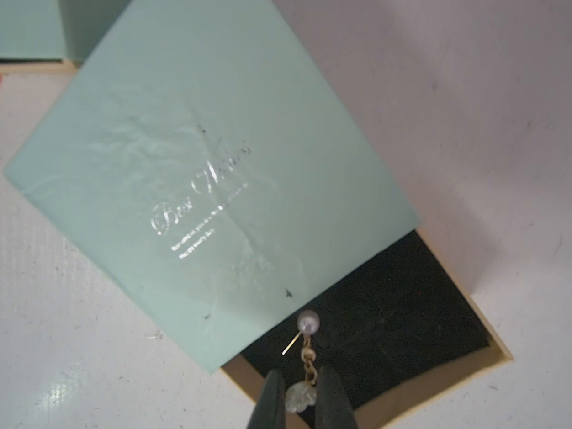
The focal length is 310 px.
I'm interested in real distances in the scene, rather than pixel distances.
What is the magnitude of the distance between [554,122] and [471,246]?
5.2 centimetres

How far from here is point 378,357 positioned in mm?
134

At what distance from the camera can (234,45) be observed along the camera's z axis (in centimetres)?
7.6

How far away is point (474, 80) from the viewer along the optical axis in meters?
0.115

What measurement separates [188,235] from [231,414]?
4.84 inches

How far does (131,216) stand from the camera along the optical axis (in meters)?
0.091

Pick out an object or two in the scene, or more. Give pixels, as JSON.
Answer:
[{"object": "dangling pearl earring", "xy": [300, 395]}]

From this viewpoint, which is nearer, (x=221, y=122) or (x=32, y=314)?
(x=221, y=122)

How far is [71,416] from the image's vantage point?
175 millimetres

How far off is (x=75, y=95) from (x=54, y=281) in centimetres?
10.4

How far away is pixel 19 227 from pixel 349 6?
0.541 feet

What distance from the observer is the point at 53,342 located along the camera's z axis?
0.157 m

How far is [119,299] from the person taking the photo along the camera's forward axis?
5.80 inches

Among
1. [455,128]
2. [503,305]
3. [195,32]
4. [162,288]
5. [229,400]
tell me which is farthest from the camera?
[229,400]

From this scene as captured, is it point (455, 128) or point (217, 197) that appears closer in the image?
point (217, 197)

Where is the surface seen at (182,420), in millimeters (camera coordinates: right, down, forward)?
(-58, 108, 173)

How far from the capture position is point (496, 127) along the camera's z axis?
4.72 inches

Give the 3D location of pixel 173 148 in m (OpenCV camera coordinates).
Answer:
(-0.032, -0.018, 0.085)
